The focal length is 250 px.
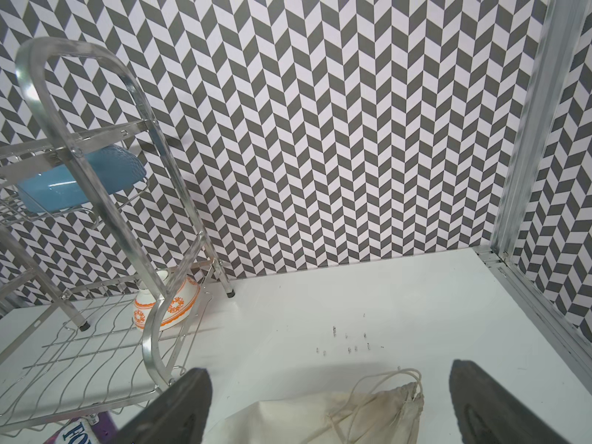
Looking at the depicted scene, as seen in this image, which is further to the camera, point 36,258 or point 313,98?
point 36,258

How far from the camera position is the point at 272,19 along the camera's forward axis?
0.373m

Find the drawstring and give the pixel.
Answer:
[383, 378]

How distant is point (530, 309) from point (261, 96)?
55.2cm

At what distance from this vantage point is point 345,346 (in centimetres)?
38.7

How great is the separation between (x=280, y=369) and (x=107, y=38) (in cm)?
53.1

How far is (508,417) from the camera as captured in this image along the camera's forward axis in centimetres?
5.9

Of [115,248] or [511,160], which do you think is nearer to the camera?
[511,160]

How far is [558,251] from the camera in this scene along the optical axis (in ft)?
1.269

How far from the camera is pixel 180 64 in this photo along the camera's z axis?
1.334 ft

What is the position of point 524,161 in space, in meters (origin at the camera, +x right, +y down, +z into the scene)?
(0.404, -0.100, 0.421)

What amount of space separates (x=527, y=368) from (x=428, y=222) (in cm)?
27.7

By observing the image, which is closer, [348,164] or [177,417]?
[177,417]

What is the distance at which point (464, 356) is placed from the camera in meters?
0.344

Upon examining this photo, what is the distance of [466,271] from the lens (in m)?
0.472

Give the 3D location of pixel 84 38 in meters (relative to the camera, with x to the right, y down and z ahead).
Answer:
(-0.313, -0.252, 0.394)

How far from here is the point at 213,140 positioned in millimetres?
466

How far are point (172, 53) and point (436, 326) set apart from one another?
0.580 metres
